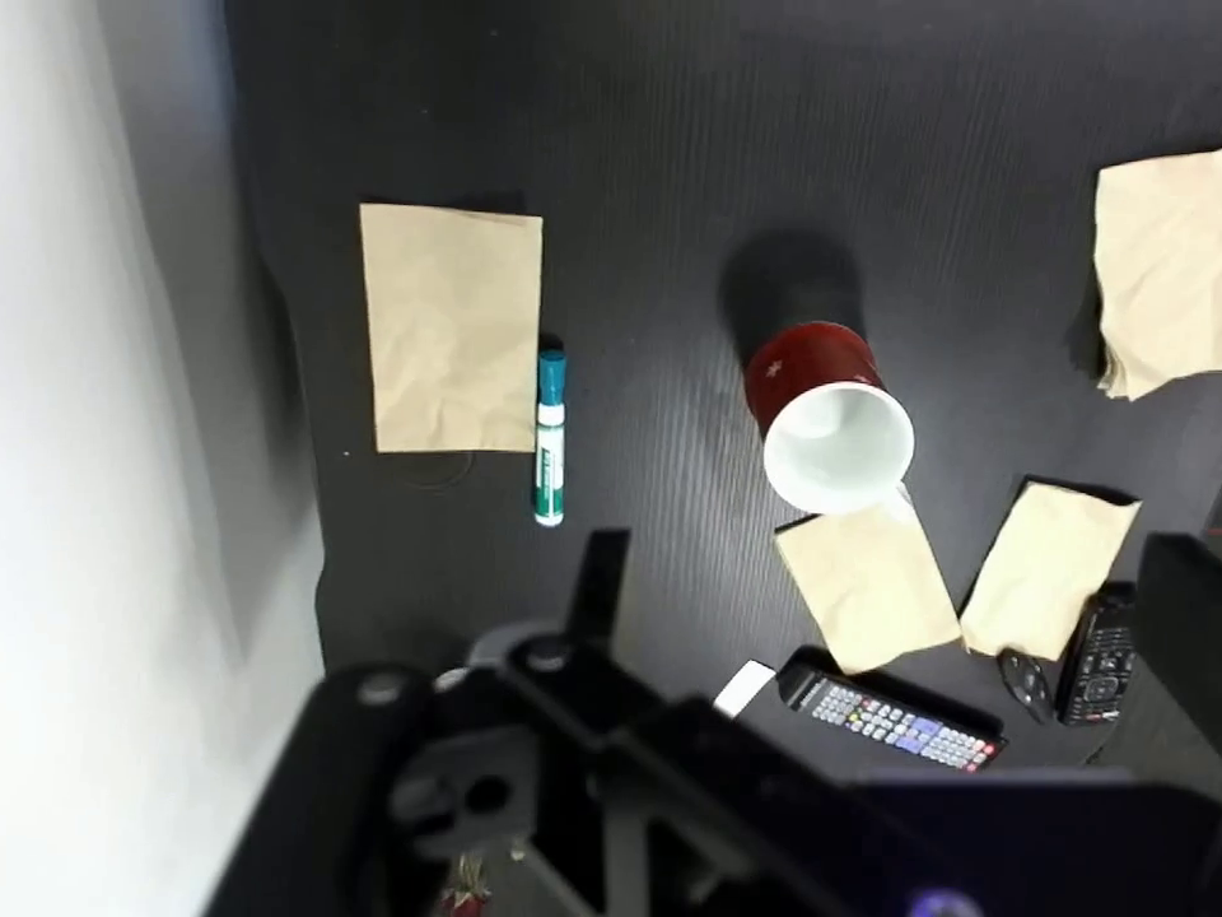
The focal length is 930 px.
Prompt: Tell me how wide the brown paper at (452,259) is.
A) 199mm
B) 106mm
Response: B) 106mm

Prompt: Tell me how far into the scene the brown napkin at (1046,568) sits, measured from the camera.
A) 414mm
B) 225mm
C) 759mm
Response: C) 759mm

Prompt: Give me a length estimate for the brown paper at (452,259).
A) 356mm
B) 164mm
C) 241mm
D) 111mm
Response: B) 164mm

